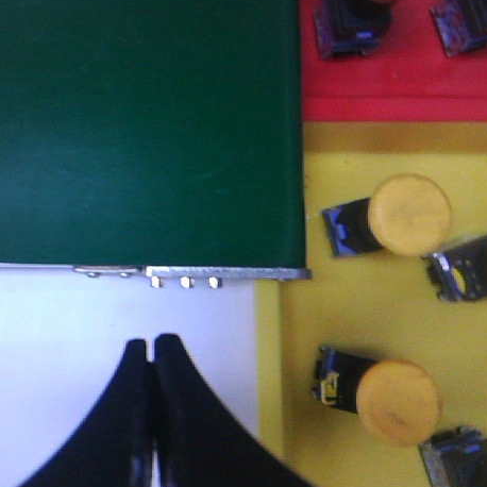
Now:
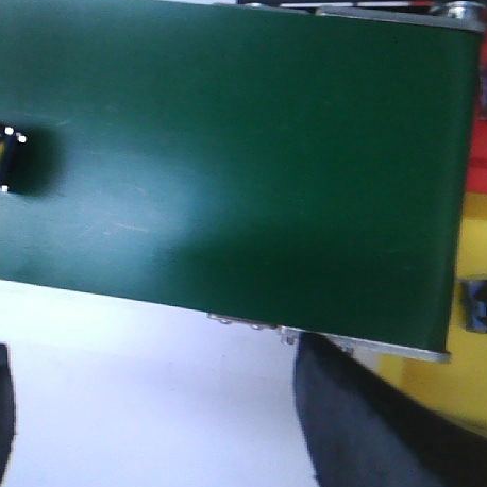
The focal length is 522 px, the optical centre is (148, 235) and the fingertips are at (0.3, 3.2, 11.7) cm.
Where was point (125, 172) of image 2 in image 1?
out of view
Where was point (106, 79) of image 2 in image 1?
out of view
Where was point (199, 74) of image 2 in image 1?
out of view
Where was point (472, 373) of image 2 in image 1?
[349, 299]
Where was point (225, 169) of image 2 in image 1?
[32, 116]
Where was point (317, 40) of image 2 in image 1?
out of view
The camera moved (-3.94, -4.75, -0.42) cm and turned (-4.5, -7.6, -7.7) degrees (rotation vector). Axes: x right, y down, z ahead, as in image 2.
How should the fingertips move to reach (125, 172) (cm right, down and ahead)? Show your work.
In image 1: out of view, so can't triangulate
Depth ≈ 25.5 cm
Right of the camera = (x - centre x) × depth / focal length = (125 - 148) × 25.5 / 522 = -1.1 cm
Down from the camera = (y - centre y) × depth / focal length = (172 - 235) × 25.5 / 522 = -3.1 cm
From the fingertips = (right, down, depth) - fingertips = (-1.1, -3.1, 25.5) - (0.3, 3.2, 11.7) = (-1.4, -6.3, 13.8) cm
Between the fingers? no
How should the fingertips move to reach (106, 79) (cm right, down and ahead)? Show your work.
In image 1: out of view, so can't triangulate
Depth ≈ 25.6 cm
Right of the camera = (x - centre x) × depth / focal length = (106 - 148) × 25.6 / 522 = -2.1 cm
Down from the camera = (y - centre y) × depth / focal length = (79 - 235) × 25.6 / 522 = -7.7 cm
From the fingertips = (right, down, depth) - fingertips = (-2.1, -7.7, 25.6) - (0.3, 3.2, 11.7) = (-2.4, -10.9, 13.9) cm
Between the fingers? no
